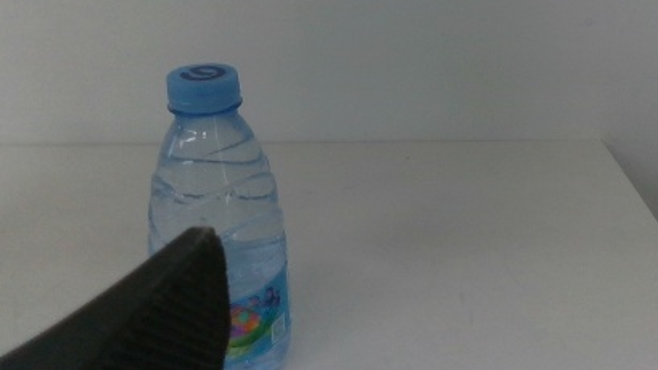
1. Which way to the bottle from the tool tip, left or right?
Left, as far as I can tell.
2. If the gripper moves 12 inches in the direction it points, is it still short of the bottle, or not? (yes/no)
No.
